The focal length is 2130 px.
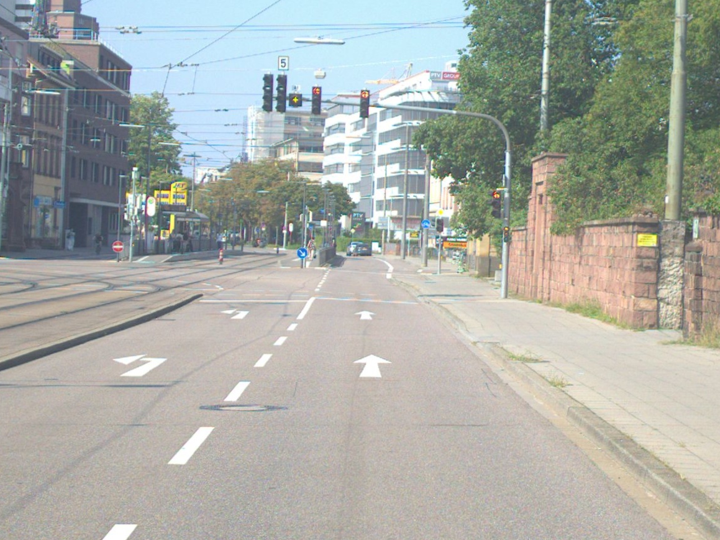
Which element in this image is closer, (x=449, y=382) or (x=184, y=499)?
(x=184, y=499)

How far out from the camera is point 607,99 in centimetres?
7402

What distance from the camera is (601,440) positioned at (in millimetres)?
16681

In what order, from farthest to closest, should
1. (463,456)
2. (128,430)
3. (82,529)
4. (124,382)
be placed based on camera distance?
(124,382)
(128,430)
(463,456)
(82,529)

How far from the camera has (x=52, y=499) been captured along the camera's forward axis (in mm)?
12511

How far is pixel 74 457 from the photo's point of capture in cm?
1494

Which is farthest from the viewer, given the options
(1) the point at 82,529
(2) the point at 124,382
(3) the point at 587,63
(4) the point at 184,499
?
(3) the point at 587,63

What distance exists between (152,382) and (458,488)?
1063 centimetres

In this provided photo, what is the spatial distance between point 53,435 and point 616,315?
2629 centimetres

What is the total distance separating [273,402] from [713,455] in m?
6.83

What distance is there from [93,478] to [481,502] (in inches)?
107

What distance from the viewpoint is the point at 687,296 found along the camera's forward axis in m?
37.2

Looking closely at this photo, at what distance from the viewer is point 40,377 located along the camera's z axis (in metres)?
24.4

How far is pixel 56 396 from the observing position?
21.1 m

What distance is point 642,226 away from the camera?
1524 inches

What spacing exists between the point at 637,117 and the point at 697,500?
4925 cm

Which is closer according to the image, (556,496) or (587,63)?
(556,496)

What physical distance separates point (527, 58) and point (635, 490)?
60793mm

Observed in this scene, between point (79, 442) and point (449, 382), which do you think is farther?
point (449, 382)

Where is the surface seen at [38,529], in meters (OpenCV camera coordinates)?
(-1.69, 1.36, 11.24)

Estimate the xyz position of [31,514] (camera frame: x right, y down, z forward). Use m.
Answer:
(-1.81, 1.34, 11.76)

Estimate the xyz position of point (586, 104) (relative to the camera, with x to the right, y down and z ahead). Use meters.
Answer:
(7.80, -5.68, 73.34)

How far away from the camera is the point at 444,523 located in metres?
11.4
